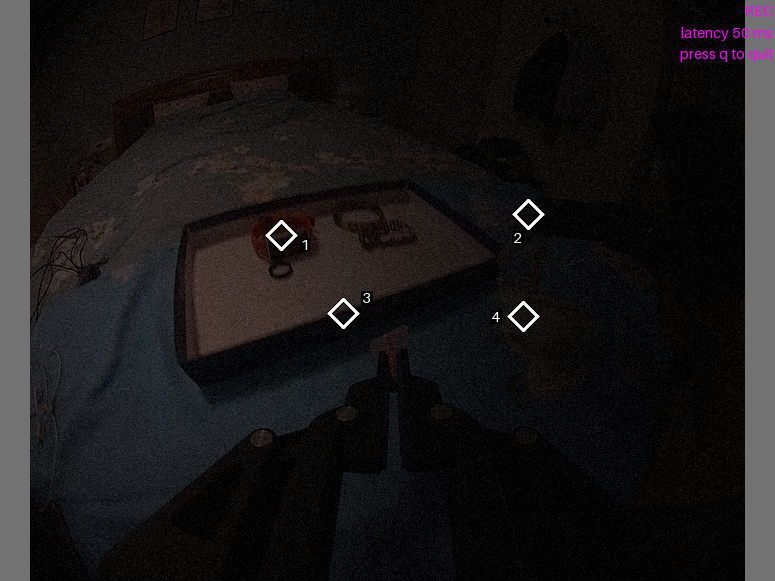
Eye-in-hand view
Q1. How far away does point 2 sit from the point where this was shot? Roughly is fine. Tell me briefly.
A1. Close to 0.16 metres.

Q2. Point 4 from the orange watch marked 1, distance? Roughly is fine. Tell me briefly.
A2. My estimate is 0.24 metres.

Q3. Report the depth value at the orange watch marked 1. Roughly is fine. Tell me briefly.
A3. 0.24 metres or so.

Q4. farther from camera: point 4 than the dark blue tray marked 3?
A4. yes

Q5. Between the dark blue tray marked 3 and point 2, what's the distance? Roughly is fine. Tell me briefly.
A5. About 0.14 metres, straight-line.

